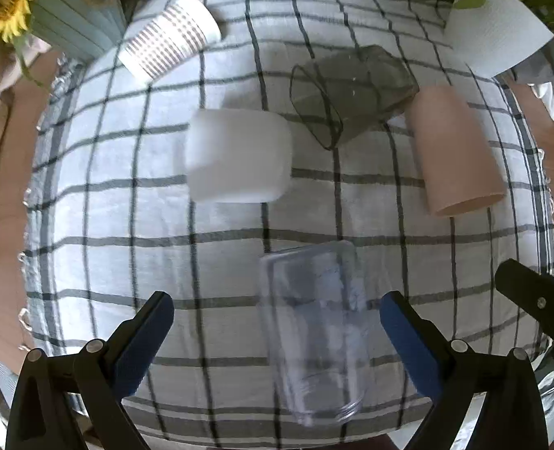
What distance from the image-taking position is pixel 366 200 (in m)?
0.201

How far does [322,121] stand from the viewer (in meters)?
0.209

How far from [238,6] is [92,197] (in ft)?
0.947

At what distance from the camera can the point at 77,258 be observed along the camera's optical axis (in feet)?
0.634

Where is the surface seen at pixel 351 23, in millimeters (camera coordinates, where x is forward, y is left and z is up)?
(228, -93, 249)

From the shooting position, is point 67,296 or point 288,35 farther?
point 288,35

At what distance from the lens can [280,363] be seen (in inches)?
7.27

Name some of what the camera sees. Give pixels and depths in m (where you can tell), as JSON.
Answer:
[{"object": "sunflower vase", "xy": [71, 21]}, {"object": "striped paper cup", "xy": [169, 42], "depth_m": 0.175}, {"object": "clear plastic cup", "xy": [316, 333]}, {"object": "white plant pot", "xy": [497, 30]}, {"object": "checked cloth", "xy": [116, 230], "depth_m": 0.197}, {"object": "smoky glass cup", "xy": [349, 95]}]

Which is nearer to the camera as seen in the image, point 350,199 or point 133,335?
point 133,335

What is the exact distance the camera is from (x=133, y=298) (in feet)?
0.624

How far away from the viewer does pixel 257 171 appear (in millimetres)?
151

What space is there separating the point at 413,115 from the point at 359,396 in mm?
256

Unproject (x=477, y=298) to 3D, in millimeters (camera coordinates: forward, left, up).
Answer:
(189, -205, -76)

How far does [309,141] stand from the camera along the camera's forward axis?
20.7cm

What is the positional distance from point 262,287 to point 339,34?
0.285 m

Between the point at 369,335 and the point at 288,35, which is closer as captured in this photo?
the point at 369,335

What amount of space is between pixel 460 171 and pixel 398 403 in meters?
0.214

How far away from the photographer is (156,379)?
0.181m
